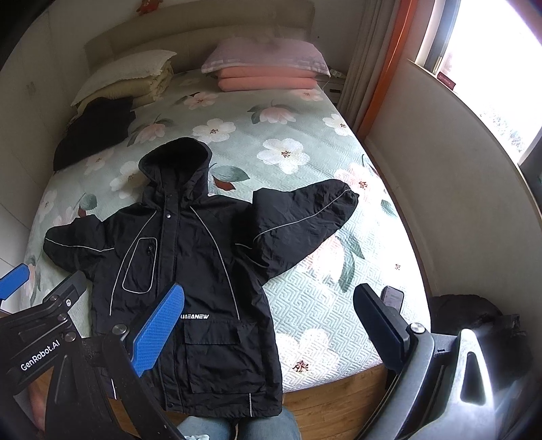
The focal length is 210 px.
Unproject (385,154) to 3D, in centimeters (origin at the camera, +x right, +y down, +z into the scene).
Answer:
(99.5, -60.9, 155.9)

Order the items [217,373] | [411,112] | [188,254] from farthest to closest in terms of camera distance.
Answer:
[411,112], [188,254], [217,373]

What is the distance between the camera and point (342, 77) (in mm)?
1486

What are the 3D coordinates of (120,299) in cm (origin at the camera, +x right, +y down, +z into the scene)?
(-41.4, 20.6, 43.9)

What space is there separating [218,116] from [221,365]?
100.6 cm

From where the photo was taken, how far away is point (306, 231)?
0.570 meters

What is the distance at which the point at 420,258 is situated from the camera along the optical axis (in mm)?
1201

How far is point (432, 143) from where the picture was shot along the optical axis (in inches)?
40.23

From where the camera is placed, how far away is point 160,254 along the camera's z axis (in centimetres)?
51.2

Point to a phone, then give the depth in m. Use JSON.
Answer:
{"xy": [393, 296], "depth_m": 0.513}

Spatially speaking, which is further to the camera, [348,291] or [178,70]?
[178,70]

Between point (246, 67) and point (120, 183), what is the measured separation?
36.72 inches

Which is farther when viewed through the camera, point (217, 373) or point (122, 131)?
point (122, 131)

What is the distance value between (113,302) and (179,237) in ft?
0.924

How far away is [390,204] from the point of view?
0.702 m

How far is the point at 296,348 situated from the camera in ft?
1.464

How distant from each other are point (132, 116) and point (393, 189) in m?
1.936

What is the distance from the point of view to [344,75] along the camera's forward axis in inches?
58.37
